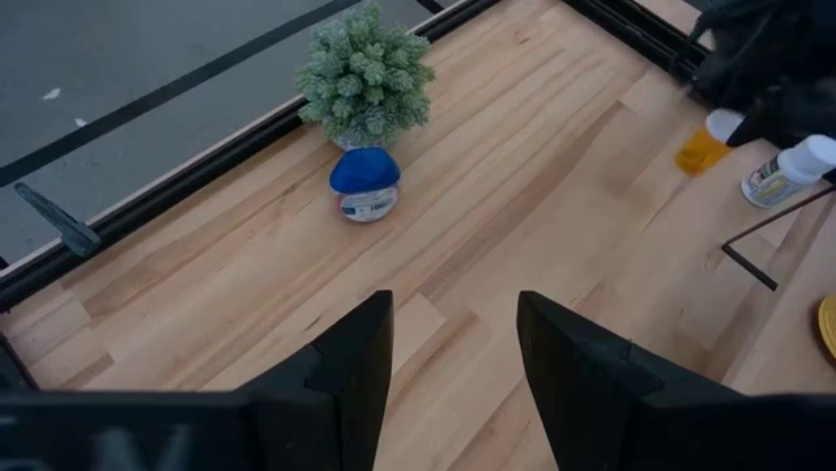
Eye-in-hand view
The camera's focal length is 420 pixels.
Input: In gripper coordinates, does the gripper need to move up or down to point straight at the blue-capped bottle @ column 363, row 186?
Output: It's down in the gripper's frame.
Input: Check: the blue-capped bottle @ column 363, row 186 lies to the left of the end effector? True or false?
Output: true
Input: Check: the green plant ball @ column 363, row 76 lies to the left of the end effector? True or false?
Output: true
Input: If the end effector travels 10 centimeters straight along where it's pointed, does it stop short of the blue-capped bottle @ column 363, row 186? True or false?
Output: true
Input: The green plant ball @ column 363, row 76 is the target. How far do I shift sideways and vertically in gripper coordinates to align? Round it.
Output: Shift 0.07 meters to the left and 0.06 meters up.
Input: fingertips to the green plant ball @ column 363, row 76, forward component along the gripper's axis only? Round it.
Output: Estimated 0.34 meters.
